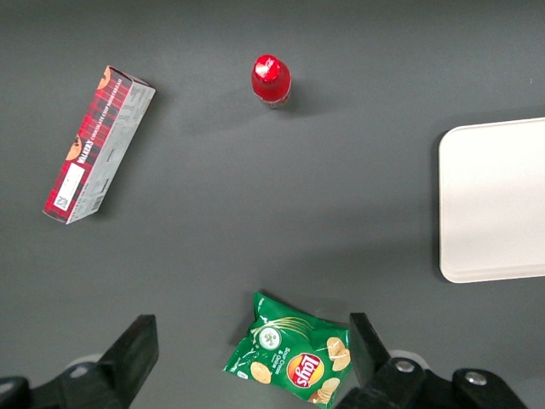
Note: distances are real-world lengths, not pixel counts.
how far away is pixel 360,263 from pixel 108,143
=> 427mm
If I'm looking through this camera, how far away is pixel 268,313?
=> 534mm
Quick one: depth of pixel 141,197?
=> 542mm
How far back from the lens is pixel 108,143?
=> 445mm
